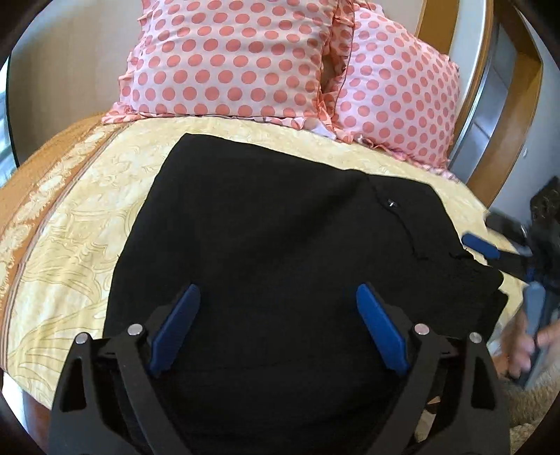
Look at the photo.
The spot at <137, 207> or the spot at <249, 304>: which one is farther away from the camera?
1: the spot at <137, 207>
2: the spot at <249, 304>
1
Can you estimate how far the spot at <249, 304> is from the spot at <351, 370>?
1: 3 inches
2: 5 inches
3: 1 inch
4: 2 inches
1
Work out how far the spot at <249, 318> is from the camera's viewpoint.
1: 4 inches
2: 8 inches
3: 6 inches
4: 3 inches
1
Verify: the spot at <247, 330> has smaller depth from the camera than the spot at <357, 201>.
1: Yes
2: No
1
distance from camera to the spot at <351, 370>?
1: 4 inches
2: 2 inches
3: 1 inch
1
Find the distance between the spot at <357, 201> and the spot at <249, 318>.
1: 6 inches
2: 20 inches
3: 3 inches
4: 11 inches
1
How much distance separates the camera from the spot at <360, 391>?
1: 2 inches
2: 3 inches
2
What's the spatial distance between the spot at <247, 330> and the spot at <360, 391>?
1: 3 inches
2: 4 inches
1
